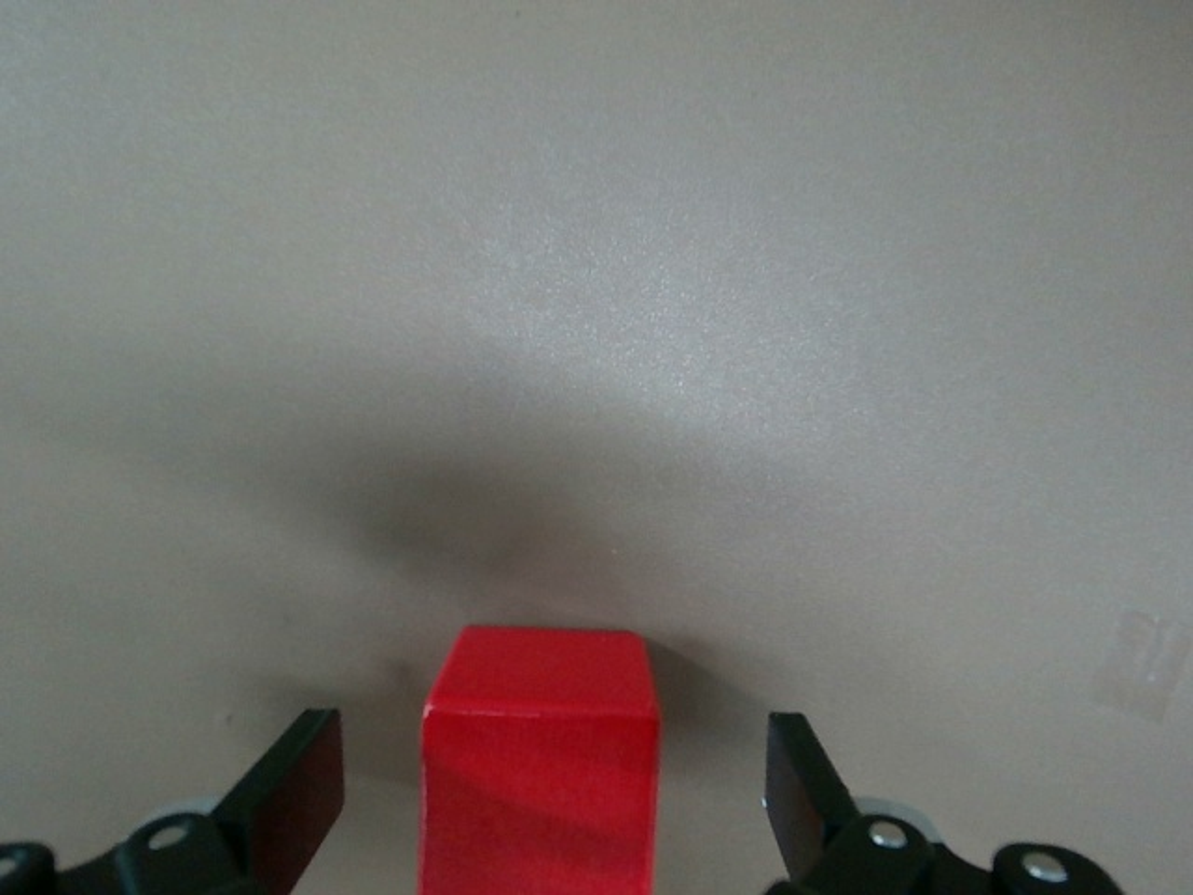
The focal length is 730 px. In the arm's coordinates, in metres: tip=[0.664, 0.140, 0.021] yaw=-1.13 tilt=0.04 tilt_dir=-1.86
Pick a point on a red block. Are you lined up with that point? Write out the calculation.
Red block: pixel (541, 718)
Going straight down, the gripper lands at: (557, 728)
Gap right in the image ≈ -0.002 m
Gap up in the image ≈ 0.011 m
Image right, in the arm's axes = (cos(yaw), sin(yaw)) = (cos(-1.13), sin(-1.13)) = (0.427, -0.904)
Image up, in the arm's axes = (-sin(yaw), cos(yaw)) = (0.904, 0.427)
Move = gap right × image right + gap up × image up = -0.002 × (0.427, -0.904) + 0.011 × (0.904, 0.427) = (0.009, 0.007) m
New position = tip + move = (0.664, 0.140) + (0.009, 0.007) = (0.673, 0.147) m
Length of the move = √(0.009² + 0.007²) = 0.011 m
Lined up (within 0.02 m)? 0.011 < 0.02, so yes
